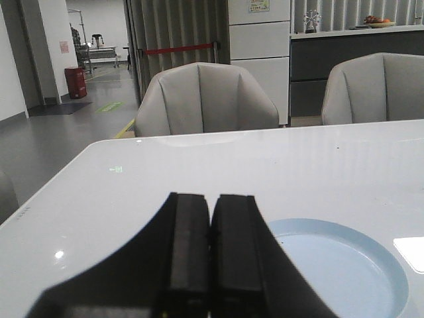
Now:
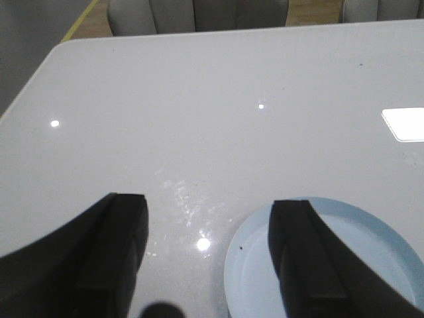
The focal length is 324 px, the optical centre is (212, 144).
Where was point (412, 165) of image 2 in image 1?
[383, 203]
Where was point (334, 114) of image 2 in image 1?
[317, 175]
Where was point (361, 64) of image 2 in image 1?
[338, 147]
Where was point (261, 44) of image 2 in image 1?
[256, 138]
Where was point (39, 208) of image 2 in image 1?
[70, 237]
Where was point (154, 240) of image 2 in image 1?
hidden
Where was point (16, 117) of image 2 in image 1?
[55, 185]
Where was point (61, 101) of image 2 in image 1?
[92, 175]
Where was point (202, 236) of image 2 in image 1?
hidden
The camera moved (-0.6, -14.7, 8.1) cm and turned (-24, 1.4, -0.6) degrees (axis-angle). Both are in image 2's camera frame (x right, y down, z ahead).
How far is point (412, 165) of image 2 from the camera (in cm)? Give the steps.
Match in image 1: (383, 203)
Lens distortion: small
Without the rotation = (383, 203) rotated by (24, -1.4, 0.6) degrees = (375, 67)
Shift in y = 67 - 165 = -98 px
Pixels from centre = 67 - 144 = -77 px
Depth = (focal length * move down - pixels from centre * move ahead) / shift = (324 * (-14.7) - (-77) * 8.1) / (-98) = (-4762.8 - (-623.7)) / (-98) = -4139.1 / (-98) = 42.2 cm
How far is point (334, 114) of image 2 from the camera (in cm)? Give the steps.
Match in image 1: (317, 175)
Lens distortion: small
Without the rotation = (317, 175) rotated by (24, -1.4, 0.6) degrees = (314, 37)
Shift in y = 37 - 114 = -77 px
Pixels from centre = 37 - 144 = -107 px
Depth = (focal length * move down - pixels from centre * move ahead) / shift = (324 * (-14.7) - (-107) * 8.1) / (-77) = (-4762.8 - (-866.7)) / (-77) = -3896.1 / (-77) = 50.6 cm
